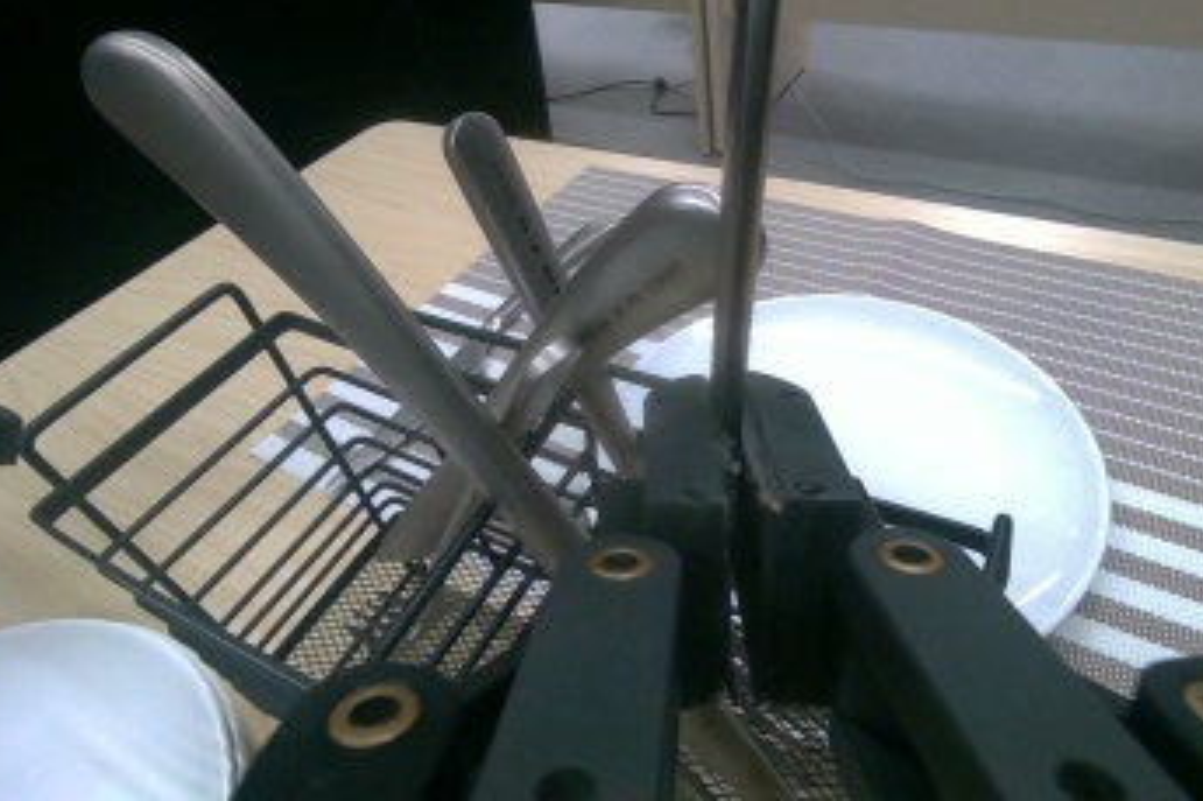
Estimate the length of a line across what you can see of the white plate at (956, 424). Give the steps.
Physical size ≈ 17.3 cm
Opposite edges: (794, 299), (1102, 551)
Apparent size = √((1102 - 794)² + (551 - 299)²) = 398 px
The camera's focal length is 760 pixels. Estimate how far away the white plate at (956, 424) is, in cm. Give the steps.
Depth = focal length × physical size / apparent size = 760 × 17.3 / 398 = 33.0 cm
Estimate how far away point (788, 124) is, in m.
1.928
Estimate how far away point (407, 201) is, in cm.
53.9
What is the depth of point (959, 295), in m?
0.396
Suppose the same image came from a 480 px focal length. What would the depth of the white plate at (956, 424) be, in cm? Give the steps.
Depth = focal length × physical size / apparent size = 480 × 17.3 / 398 = 20.9 cm
